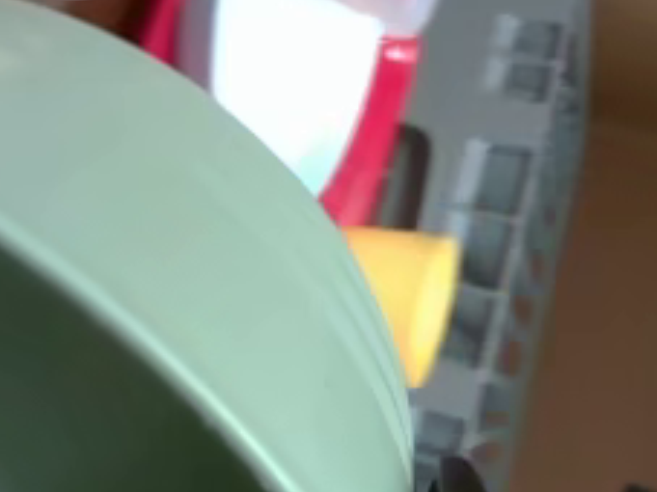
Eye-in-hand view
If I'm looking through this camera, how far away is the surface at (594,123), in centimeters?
The depth is 119.9 centimeters.
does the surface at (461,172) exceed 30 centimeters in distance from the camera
yes
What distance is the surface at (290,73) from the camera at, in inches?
The camera is 17.0 inches from the surface at (290,73).
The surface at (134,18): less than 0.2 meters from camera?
no
